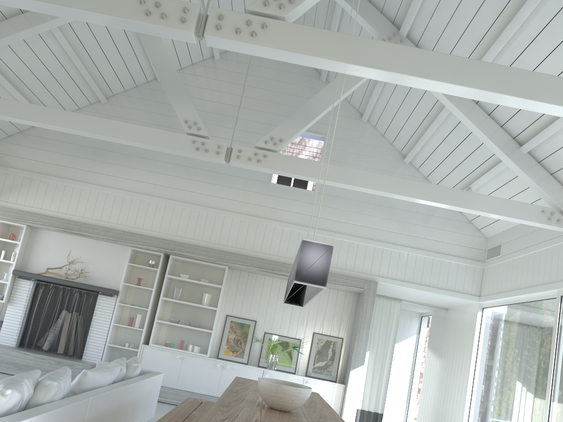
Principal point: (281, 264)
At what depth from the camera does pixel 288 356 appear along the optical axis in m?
7.75

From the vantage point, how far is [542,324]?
587cm

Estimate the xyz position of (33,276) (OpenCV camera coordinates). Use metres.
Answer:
(-3.79, 0.19, 7.40)

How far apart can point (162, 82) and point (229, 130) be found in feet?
7.92

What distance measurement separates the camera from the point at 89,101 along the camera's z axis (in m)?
7.88

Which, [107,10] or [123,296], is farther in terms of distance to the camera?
[123,296]

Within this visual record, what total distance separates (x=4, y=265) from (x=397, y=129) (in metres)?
6.61

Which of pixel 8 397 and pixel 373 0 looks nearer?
pixel 8 397

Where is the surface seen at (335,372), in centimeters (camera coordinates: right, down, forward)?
(86, 172, 770)

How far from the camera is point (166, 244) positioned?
755 cm

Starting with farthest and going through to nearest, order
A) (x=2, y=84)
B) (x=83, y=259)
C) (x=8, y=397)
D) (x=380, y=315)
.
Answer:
(x=380, y=315), (x=83, y=259), (x=2, y=84), (x=8, y=397)

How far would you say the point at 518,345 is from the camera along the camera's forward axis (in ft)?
20.8

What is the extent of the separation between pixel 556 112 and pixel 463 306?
544 cm

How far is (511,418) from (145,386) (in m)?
4.53

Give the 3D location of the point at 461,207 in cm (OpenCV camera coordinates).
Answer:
(203, -64, 548)

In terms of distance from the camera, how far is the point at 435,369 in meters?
8.99

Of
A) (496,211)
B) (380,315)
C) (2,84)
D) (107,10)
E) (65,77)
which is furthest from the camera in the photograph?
(380,315)

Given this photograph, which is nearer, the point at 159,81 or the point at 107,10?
the point at 107,10

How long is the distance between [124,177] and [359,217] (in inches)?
151

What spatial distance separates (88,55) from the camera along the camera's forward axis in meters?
6.86

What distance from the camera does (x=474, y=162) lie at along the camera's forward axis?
659cm

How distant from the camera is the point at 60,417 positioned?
2938 millimetres

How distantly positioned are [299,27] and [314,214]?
464 centimetres
